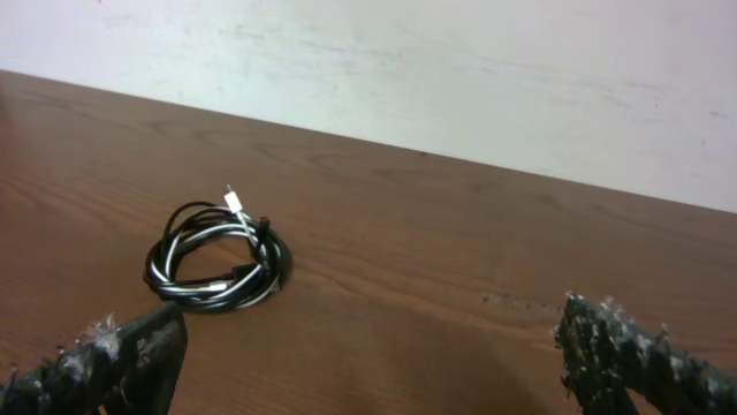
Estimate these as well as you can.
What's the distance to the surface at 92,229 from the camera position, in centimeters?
37.6
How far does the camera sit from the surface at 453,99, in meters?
0.563
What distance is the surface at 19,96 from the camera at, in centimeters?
67.5
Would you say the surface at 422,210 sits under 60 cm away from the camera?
Yes.
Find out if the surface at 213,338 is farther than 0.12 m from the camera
Yes.
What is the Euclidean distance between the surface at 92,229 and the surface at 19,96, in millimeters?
513
